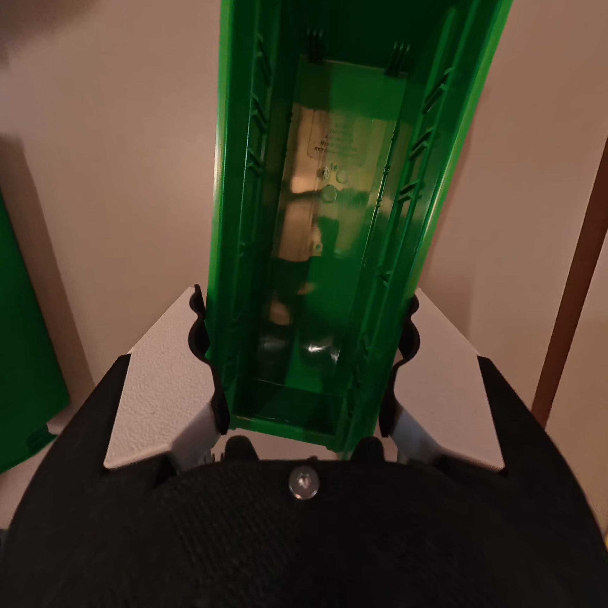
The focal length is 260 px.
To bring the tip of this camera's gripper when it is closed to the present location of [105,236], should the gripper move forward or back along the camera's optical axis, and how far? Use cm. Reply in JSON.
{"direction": "forward", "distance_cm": 7.6}

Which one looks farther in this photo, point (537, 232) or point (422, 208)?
point (537, 232)

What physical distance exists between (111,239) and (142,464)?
239mm

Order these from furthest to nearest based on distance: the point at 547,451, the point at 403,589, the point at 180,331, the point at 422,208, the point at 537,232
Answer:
1. the point at 537,232
2. the point at 422,208
3. the point at 180,331
4. the point at 547,451
5. the point at 403,589

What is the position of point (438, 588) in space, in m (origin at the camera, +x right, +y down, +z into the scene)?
(0.020, 0.042, 0.038)

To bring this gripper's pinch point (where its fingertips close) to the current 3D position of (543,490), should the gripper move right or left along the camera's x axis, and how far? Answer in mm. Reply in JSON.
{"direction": "right", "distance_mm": 49}

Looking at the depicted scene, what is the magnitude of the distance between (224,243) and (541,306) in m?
0.257

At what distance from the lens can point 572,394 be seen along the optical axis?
234 millimetres

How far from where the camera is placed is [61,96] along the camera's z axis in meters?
0.200

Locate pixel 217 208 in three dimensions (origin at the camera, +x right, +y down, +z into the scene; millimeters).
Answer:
(-40, -44, 118)

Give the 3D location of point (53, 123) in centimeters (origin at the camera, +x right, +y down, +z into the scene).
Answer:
(-20.2, -14.6, 20.6)

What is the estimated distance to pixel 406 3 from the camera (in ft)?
0.423

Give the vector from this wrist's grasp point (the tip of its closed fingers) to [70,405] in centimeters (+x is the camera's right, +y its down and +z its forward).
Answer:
(-26.0, 12.8, 13.1)

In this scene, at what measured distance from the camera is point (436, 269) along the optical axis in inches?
8.42

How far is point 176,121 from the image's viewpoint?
0.199m

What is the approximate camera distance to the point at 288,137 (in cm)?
18.6

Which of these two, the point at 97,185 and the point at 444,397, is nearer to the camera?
the point at 444,397

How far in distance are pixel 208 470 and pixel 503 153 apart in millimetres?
258

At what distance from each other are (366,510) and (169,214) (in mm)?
242

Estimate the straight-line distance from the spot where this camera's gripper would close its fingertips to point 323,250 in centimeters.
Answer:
6.3

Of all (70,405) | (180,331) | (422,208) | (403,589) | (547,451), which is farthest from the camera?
(70,405)

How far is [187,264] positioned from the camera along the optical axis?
22.9 cm

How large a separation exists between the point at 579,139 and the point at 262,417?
31.2cm

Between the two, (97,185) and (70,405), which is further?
(70,405)

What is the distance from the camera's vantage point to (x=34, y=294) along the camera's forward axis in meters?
0.248

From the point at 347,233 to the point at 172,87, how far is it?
172mm

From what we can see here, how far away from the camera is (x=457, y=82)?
0.106 metres
